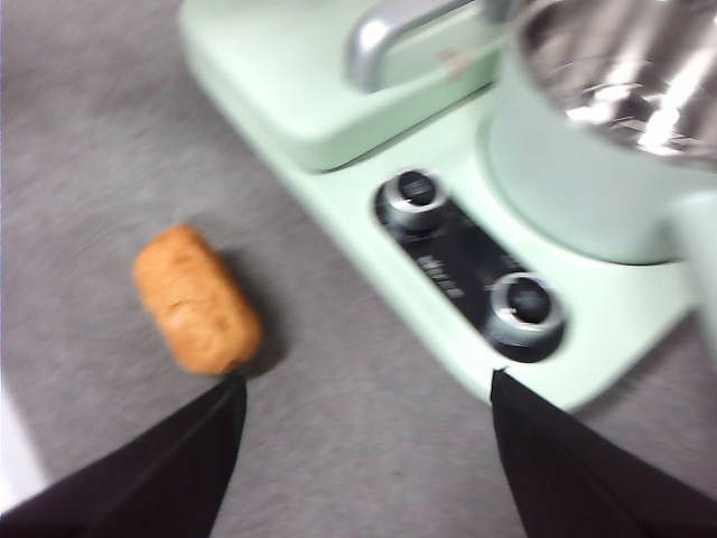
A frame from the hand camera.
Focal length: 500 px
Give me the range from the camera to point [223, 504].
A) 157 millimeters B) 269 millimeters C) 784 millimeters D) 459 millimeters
B
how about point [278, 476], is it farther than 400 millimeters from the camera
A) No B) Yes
A
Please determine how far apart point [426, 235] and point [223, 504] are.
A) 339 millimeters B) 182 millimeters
B
